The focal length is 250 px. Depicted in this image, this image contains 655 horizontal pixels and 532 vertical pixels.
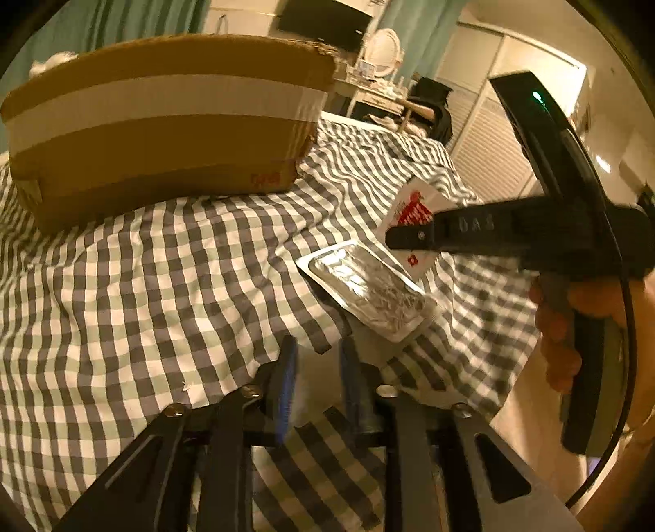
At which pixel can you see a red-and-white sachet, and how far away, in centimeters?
(414, 209), 17.2 centimeters

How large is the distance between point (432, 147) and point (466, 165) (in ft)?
6.640

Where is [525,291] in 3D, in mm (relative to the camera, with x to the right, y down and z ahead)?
(187, 11, 172)

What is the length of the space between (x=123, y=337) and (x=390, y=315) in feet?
0.583

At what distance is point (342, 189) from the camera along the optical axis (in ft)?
0.834

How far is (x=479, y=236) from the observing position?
0.093 meters

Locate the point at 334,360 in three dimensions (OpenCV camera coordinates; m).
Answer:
(0.009, 0.049, 0.145)

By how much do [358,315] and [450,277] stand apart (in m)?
0.120

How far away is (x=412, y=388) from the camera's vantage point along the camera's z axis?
0.476 ft

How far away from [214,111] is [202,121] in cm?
1.1

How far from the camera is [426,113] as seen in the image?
4.139ft

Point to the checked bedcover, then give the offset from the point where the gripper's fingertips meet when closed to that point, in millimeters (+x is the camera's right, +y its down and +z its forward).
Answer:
[164,287], offset (-99, -30, 9)

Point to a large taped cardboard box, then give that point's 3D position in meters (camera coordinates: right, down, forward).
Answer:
[164,135], at (-0.109, -0.101, 0.131)

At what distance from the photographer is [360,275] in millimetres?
185

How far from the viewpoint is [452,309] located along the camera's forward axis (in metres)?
0.201

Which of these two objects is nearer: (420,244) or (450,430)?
(450,430)

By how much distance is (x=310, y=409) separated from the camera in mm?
124

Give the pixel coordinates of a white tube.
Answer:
(315,389)

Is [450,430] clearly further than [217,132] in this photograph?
No

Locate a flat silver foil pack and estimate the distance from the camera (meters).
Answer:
(369, 295), 0.177 meters

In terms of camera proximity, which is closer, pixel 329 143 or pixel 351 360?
pixel 351 360

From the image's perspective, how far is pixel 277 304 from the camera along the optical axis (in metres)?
0.159
